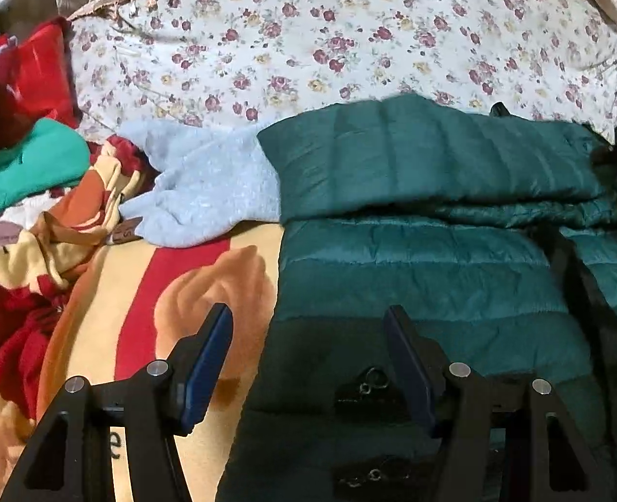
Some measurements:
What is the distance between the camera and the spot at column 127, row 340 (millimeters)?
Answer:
188 mm
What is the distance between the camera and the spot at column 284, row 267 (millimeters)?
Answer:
193 mm
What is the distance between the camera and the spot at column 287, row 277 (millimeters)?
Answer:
183 mm
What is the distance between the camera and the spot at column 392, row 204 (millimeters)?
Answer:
205 mm
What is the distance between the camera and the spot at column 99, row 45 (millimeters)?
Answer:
385 mm
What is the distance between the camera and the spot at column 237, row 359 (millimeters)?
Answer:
168 mm
